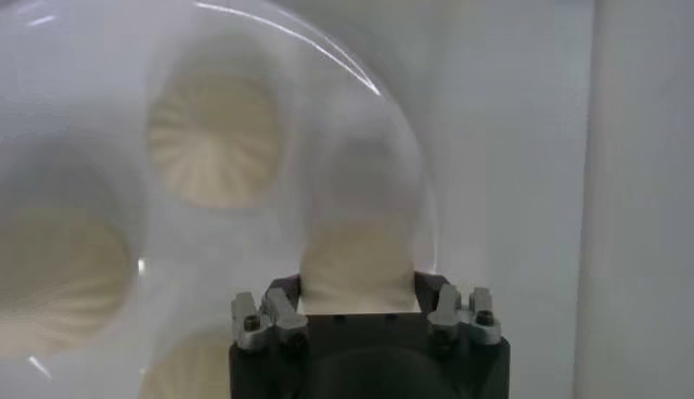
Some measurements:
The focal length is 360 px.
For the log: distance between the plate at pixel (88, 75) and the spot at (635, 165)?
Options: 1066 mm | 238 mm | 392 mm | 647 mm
392 mm
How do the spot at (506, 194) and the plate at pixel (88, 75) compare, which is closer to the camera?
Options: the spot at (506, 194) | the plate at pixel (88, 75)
the plate at pixel (88, 75)
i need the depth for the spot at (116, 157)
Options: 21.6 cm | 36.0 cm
21.6 cm
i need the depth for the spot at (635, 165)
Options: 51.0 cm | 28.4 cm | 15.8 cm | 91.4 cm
28.4 cm
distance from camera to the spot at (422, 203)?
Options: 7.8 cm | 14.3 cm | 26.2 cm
26.2 cm
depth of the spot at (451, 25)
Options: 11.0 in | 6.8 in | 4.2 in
11.0 in
